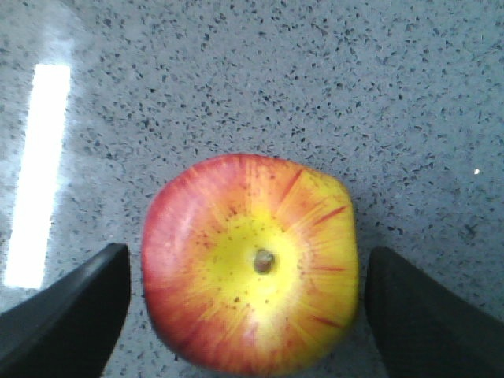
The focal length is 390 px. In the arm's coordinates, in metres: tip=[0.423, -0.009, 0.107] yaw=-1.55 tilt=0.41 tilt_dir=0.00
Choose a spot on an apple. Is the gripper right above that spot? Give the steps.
Apple: pixel (250, 260)
Where the gripper would land: (251, 274)
Offset right in the picture ≈ -0.001 m
Offset up in the picture ≈ 0.007 m
Picture right, in the arm's axes = (cos(yaw), sin(yaw)) = (cos(-1.55), sin(-1.55)) = (0.021, -1.000)
Picture up, in the arm's axes = (-sin(yaw), cos(yaw)) = (1.000, 0.021)
Move = offset right × picture right + offset up × picture up = -0.001 × (0.021, -1.000) + 0.007 × (1.000, 0.021) = (0.007, 0.001) m
Goal = tip + move = (0.423, -0.009) + (0.007, 0.001) = (0.430, -0.008) m
Length of the move = √(0.007² + 0.001²) = 0.007 m
Lined up (within 0.02 m)? 0.007 < 0.02, so yes
